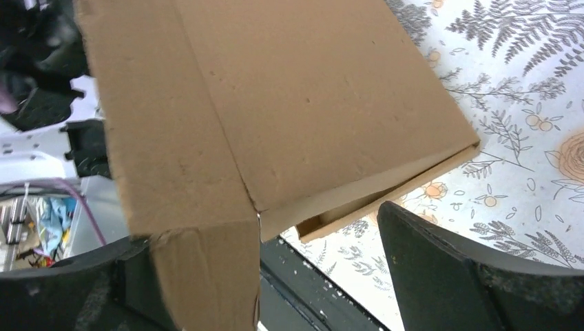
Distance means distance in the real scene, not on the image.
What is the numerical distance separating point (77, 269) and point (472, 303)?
8.8 centimetres

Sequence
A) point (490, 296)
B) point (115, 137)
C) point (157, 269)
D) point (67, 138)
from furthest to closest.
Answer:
point (67, 138) → point (115, 137) → point (157, 269) → point (490, 296)

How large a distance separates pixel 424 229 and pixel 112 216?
0.744m

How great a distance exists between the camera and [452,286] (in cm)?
7.8

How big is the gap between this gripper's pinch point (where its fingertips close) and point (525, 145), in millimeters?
229

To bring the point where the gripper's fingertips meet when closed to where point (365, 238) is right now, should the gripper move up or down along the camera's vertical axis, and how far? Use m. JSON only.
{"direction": "down", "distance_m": 0.060}

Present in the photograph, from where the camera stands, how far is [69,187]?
2.429ft

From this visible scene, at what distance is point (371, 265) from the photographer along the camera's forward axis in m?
0.329

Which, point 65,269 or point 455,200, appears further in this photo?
point 455,200

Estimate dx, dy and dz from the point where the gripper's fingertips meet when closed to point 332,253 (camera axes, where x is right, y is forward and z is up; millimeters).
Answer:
(46, 207, -83)

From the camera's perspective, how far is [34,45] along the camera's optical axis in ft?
0.929

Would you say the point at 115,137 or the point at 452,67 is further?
the point at 452,67

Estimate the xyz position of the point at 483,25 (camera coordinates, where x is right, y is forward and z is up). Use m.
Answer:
(0.175, 0.273, 0.133)

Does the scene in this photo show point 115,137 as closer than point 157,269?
No

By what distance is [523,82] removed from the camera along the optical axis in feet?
0.838

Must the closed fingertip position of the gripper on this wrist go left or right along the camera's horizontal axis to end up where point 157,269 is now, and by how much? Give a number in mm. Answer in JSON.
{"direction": "left", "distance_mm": 42}

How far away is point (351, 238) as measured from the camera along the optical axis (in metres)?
0.343

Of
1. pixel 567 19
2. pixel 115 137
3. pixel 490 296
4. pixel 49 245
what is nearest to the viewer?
pixel 490 296

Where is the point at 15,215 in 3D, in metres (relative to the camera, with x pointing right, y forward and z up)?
(-1.033, 1.090, -0.172)

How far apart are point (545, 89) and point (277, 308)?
0.377 m

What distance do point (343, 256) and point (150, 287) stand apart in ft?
0.940

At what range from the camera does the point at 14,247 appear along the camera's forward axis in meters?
1.136

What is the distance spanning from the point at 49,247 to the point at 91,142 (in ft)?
2.176

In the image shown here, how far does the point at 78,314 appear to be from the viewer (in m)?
0.060

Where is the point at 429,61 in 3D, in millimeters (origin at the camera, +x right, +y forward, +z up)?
(137, 301, 109)

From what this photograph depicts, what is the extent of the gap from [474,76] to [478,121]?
42 mm

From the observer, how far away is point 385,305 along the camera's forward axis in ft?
1.048
